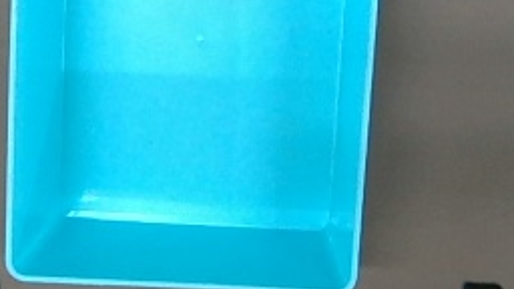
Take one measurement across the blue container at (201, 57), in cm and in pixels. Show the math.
True size ~ 24.6 cm
Edge pixels: (10, 42), (373, 59)
Size in the image = sqrt((373 - 10)**2 + (59 - 42)**2) = 363 px
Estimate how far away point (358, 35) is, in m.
0.567
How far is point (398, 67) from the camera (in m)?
0.626
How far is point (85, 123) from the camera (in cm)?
62.3
